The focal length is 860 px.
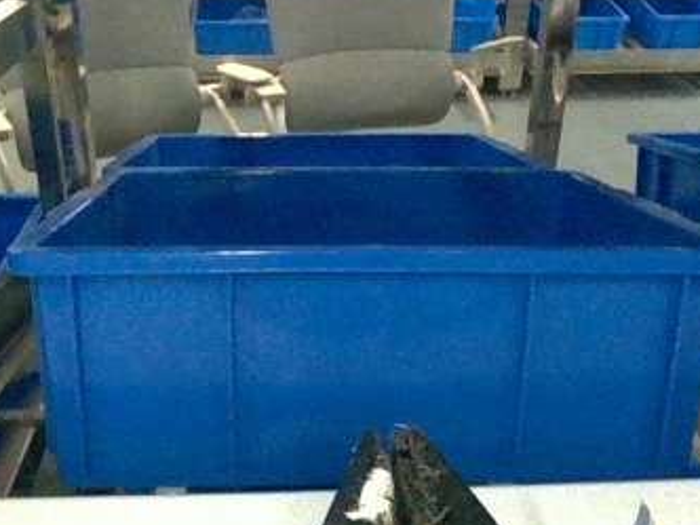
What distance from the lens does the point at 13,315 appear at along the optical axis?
0.899 m

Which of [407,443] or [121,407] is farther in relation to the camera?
[121,407]

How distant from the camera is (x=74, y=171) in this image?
1.149 meters

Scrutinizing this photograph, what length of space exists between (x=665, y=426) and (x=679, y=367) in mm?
44

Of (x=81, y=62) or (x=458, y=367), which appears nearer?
(x=458, y=367)

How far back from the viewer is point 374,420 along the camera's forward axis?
0.571 meters

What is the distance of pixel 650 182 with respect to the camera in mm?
1146

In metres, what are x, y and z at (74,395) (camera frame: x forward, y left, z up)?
(0.548, 0.179, -0.087)

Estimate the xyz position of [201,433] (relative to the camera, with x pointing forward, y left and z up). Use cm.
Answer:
(56.3, 9.9, -11.4)

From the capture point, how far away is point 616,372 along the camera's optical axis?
1.886 feet

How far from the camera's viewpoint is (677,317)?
1.847 ft

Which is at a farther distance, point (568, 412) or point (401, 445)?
point (568, 412)

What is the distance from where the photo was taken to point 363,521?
0.080m

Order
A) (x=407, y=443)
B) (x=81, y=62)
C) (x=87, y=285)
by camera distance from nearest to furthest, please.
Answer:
(x=407, y=443) → (x=87, y=285) → (x=81, y=62)

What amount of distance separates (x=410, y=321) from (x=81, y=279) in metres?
0.209

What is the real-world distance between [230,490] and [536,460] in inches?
8.36

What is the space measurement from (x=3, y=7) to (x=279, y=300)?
26.79 inches

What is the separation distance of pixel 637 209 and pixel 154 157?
0.630m

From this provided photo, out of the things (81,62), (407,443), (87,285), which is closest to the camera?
(407,443)

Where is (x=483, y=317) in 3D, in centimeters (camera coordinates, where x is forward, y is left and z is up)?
(55.1, -8.6, -3.5)

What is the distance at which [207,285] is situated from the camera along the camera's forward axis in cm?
52.9

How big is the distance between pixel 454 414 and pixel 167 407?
0.191 metres

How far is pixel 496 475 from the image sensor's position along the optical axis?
0.592 m
